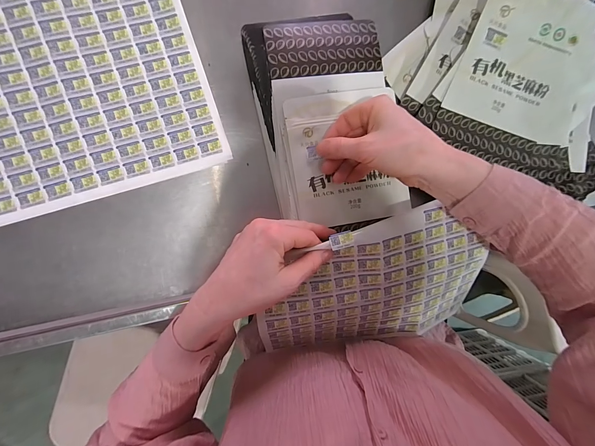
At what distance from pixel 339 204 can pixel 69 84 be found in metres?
0.323

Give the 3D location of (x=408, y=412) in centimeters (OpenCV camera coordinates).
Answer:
(9.7, 16.7, 25.6)

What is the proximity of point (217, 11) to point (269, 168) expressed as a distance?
0.185 metres

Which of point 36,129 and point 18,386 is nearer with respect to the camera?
point 36,129

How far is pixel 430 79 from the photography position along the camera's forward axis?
0.357 m

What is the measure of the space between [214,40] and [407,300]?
0.380 meters

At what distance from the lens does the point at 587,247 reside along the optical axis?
239 mm

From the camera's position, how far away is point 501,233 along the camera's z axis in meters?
0.273

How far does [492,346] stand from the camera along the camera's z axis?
46.80 inches

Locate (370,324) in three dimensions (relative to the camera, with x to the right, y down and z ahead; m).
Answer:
(0.093, 0.129, 0.369)

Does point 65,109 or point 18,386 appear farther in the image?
point 18,386

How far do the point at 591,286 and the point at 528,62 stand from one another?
26.3 centimetres

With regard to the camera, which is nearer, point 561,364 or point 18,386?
point 561,364

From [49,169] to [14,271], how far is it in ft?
0.395

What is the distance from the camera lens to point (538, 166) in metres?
0.383

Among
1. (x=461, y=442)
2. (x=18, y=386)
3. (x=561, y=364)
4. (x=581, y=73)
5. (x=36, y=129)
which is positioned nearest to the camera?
(x=461, y=442)

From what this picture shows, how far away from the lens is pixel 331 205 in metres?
0.344

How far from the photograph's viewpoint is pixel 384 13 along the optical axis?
36.8cm

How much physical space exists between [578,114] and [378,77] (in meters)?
0.264

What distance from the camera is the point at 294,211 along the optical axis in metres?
0.341

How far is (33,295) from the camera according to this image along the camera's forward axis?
0.323m

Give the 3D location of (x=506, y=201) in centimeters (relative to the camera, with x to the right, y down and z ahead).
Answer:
(17.9, -1.8, 24.8)

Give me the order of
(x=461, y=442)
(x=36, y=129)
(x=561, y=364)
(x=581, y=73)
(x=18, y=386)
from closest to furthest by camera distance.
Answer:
(x=461, y=442) < (x=561, y=364) < (x=36, y=129) < (x=581, y=73) < (x=18, y=386)
